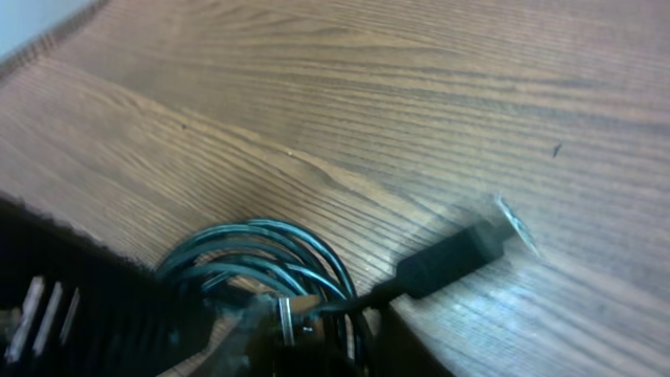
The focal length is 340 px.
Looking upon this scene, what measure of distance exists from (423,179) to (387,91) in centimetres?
7.6

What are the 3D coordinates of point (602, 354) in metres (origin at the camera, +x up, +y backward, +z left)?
(-0.083, -0.167, -0.134)

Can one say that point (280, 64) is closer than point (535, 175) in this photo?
No

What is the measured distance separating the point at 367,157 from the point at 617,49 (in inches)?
7.19

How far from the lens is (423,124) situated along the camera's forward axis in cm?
23.7

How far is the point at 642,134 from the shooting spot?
20.3cm

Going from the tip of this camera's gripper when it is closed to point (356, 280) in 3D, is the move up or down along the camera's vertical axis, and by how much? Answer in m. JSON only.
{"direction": "down", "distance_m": 0.021}

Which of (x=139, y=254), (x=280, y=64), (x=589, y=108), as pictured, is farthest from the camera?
(x=280, y=64)

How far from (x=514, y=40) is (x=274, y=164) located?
0.198 m

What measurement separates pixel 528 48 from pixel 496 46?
2.1cm

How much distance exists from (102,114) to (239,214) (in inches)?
7.26

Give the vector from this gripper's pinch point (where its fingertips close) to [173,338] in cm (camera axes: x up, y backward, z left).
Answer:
(-1.4, -1.5, 5.1)

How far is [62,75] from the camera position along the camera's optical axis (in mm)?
346

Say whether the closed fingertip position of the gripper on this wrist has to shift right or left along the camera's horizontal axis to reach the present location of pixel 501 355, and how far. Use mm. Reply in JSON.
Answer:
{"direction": "right", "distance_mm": 89}

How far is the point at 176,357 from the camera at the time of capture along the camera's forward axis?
0.365 feet

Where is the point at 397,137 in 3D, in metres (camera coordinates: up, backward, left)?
(0.034, -0.237, -0.045)

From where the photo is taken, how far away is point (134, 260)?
0.244 metres

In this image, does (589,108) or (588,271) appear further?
(589,108)

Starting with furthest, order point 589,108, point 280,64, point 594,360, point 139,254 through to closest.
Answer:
1. point 280,64
2. point 139,254
3. point 589,108
4. point 594,360

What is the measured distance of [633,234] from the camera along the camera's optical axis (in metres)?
0.184

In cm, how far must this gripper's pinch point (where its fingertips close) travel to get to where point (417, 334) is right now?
11.5

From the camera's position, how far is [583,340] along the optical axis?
0.171m

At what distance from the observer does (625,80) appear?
0.218 m

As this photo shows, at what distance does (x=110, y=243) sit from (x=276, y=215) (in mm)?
133

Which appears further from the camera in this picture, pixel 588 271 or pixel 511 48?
pixel 511 48

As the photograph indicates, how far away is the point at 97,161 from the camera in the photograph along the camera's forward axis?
0.289 metres

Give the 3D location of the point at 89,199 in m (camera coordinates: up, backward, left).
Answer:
(-0.010, -0.275, 0.198)
